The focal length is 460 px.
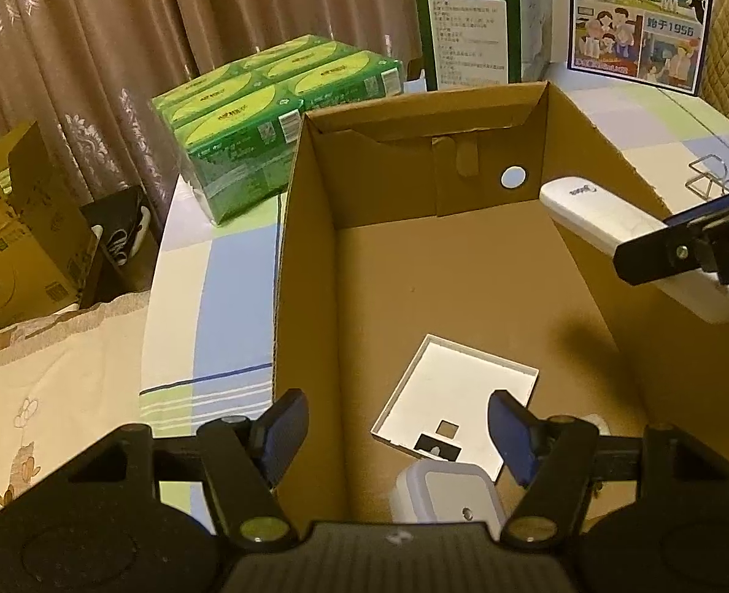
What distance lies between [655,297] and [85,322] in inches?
37.85

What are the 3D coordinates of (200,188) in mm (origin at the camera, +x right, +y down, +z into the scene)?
(-173, -111, 450)

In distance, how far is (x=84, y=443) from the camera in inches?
25.06

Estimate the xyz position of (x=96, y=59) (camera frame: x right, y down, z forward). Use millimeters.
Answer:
(-896, -760, 1166)

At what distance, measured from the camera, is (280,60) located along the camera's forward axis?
0.551 m

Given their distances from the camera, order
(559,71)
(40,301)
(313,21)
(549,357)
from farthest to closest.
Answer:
(313,21)
(40,301)
(559,71)
(549,357)

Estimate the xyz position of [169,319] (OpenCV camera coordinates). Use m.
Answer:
(-0.185, 0.022, 0.405)

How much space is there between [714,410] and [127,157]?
68.58 inches

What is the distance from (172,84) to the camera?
1313 mm

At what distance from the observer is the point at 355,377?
12.91 inches

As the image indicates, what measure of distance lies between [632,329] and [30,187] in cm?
111.3

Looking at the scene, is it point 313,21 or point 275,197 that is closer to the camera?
point 275,197

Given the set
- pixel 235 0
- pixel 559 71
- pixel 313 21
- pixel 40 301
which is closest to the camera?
pixel 559 71

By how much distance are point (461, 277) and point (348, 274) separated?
0.318ft

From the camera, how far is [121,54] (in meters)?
1.170

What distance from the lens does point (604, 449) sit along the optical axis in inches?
3.31

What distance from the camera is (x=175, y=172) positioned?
1.512m

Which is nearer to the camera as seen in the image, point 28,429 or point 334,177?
point 334,177

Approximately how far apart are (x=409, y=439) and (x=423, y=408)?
25 millimetres

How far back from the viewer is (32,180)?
0.820 m

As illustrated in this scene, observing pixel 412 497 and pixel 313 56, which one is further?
pixel 313 56

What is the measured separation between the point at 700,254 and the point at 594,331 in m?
0.210

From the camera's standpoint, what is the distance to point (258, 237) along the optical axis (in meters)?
0.456
